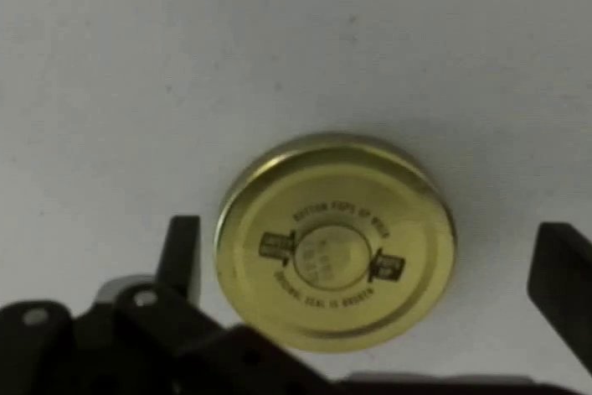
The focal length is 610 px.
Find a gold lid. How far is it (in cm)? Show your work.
Pixel: (335, 237)
Opposite edges: (215, 242), (454, 242)
Size in the image = 454 - 215 = 239 px
Real size: about 6.5 cm
Distance from the camera = focal length * real size / size in the image = 610 * 6.5 / 239 = 16.6 cm
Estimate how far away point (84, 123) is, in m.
0.165
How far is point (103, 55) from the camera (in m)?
0.157
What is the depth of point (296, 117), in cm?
16.2
